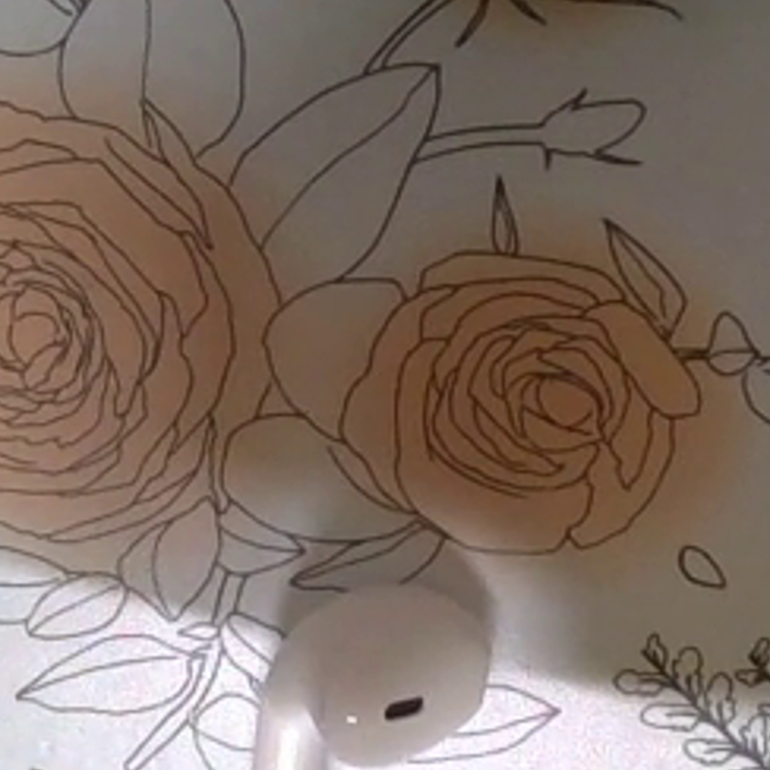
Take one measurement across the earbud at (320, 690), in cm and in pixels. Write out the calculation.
Real size ≈ 1.4 cm
Edges: (282, 648), (388, 765)
Size in the image = sqrt((388 - 282)^2 + (765 - 648)^2) = 158 px
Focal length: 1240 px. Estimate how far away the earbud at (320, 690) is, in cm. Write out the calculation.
Depth = focal length * real size / size in the image = 1240 * 1.4 / 158 = 11.0 cm
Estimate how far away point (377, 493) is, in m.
0.106
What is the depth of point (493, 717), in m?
0.110
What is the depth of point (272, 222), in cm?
10.0
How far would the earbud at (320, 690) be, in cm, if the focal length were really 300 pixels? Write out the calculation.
Depth = focal length * real size / size in the image = 300 * 1.4 / 158 = 2.7 cm
